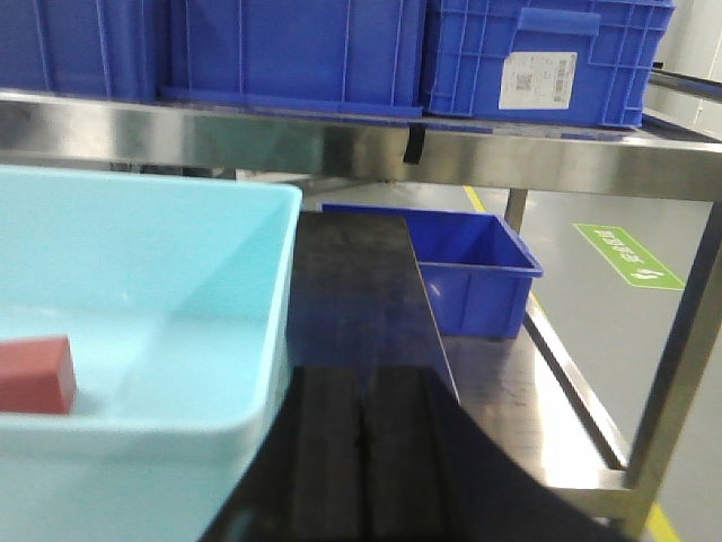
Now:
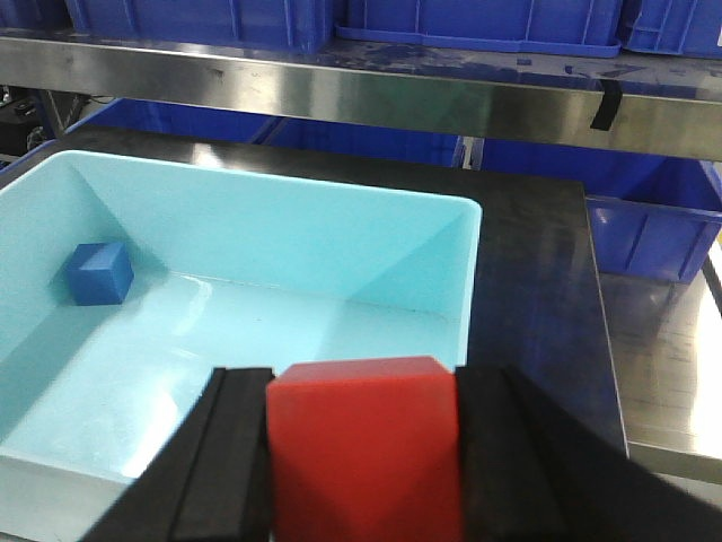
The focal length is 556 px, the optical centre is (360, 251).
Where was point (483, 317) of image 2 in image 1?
[317, 320]
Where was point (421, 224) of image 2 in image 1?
[243, 216]
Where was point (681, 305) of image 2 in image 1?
[512, 357]
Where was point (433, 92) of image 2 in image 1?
[257, 131]
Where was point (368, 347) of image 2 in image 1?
[192, 353]
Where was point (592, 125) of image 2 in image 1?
[404, 160]
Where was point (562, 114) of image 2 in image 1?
[378, 150]
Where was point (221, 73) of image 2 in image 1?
[27, 116]
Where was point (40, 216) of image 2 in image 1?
out of view
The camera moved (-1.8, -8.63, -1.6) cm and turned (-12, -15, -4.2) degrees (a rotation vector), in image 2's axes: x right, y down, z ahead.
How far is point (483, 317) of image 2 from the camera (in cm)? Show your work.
Match in image 1: (317, 320)
Lens distortion: small
With the camera's turn undone = (317, 320) rotated by (12, 15, 4.2) degrees = (463, 205)
Shift in y = 205 - 317 = -112 px
Pixels from centre = 205 - 251 = -46 px
Depth = (focal length * move down - pixels from centre * move ahead) / shift = (556 * (-8.63) - (-46) * (-1.6)) / (-112) = (-4798.28 - 73.6) / (-112) = -4871.88 / (-112) = 43.5 cm
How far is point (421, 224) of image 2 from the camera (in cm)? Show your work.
Match in image 1: (243, 216)
Lens distortion: small
With the camera's turn undone = (243, 216) rotated by (12, 15, 4.2) degrees = (396, 94)
Shift in y = 94 - 224 = -130 px
Pixels from centre = 94 - 251 = -157 px
Depth = (focal length * move down - pixels from centre * move ahead) / shift = (556 * (-8.63) - (-157) * (-1.6)) / (-130) = (-4798.28 - 251.2) / (-130) = -5049.48 / (-130) = 38.8 cm
